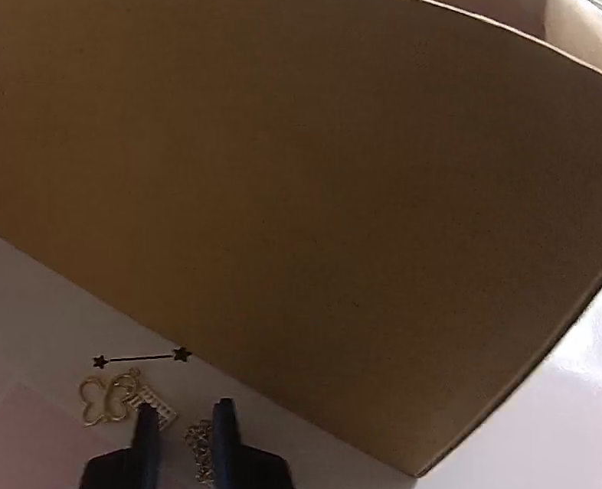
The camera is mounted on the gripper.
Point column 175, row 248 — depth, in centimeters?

approx. 10.9 centimeters

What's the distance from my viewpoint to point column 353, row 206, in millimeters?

approx. 77 millimeters

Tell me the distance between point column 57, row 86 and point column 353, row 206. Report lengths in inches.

approx. 2.7 inches

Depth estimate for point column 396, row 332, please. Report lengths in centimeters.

approx. 9.1 centimeters

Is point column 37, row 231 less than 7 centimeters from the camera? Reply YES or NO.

NO

